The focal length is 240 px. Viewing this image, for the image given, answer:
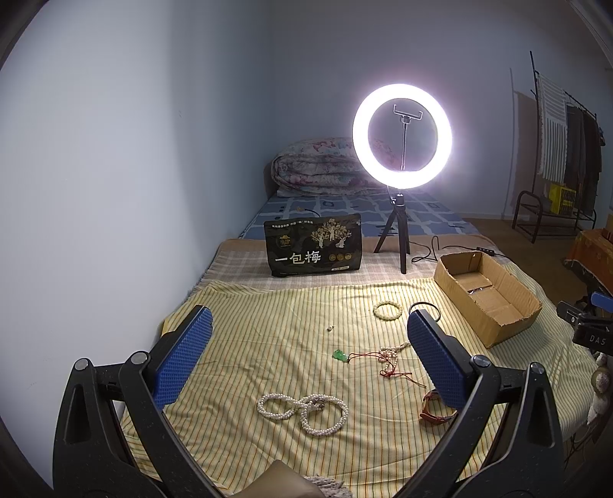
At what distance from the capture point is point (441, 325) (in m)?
0.392

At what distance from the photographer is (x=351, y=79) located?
4.589ft

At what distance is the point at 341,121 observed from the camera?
1559mm

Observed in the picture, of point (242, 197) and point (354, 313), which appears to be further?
point (242, 197)

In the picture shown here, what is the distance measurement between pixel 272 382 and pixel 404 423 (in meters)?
0.208

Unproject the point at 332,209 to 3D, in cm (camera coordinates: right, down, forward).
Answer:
(12.0, -15.4, 110.5)

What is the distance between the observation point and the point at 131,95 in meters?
0.287

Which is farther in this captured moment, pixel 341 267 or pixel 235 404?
pixel 341 267

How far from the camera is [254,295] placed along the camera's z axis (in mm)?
518

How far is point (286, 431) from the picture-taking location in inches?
9.58

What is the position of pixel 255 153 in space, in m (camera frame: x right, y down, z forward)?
(-0.254, -0.436, 1.097)

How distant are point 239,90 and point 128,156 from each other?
69.6 centimetres

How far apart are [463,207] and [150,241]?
2245 mm

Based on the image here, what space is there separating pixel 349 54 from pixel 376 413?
1.934 m

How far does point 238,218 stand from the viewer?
2.943ft

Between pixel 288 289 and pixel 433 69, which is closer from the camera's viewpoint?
pixel 288 289

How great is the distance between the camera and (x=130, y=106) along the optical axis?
0.956 ft

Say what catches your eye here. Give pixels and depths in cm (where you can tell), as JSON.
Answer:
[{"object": "red cord", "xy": [368, 354]}, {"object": "brown leather strap", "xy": [435, 412], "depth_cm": 23.7}, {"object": "white pearl necklace", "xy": [303, 412]}, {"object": "black printed bag", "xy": [313, 247], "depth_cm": 57.6}, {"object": "cream bead bracelet", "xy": [388, 309]}, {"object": "tripod", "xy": [402, 138]}]
